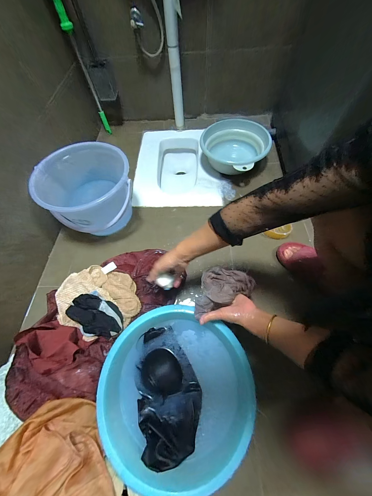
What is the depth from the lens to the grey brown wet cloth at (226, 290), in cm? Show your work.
Edges: (194, 307), (255, 281)
Actual size parallel to the image plane ≈ 16.6 cm
Size in pixels = sqrt((255 - 194)^2 + (307 - 281)^2) = 66 px
Focal length ≈ 190 px
Distance from the camera = focal length * actual size / size in pixels = 190 * 16.6 / 66 = 47.8 cm
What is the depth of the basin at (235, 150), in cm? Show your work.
Edges: (199, 144), (272, 144)
Actual size parallel to the image plane ≈ 34.2 cm
Size in pixels = 272 - 199 = 73 px
Distance from the camera = focal length * actual size / size in pixels = 190 * 34.2 / 73 = 89.0 cm
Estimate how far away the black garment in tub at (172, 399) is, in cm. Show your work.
Edges: (163, 326), (172, 469)
Actual size parallel to the image plane ≈ 34.9 cm
Size in pixels = sqrt((172 - 163)^2 + (469 - 326)^2) = 143 px
Distance from the camera = focal length * actual size / size in pixels = 190 * 34.9 / 143 = 46.4 cm
